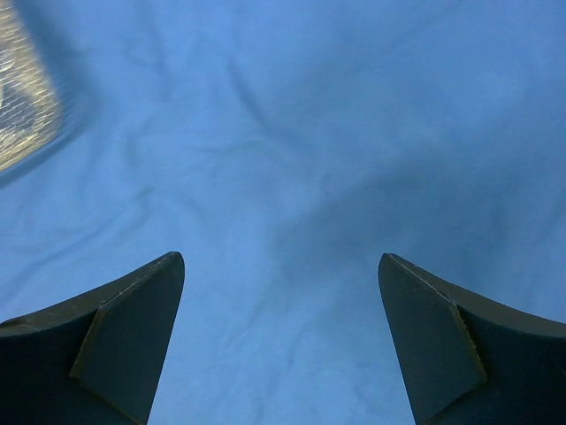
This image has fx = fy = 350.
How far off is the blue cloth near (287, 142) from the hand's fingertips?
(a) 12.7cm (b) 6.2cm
a
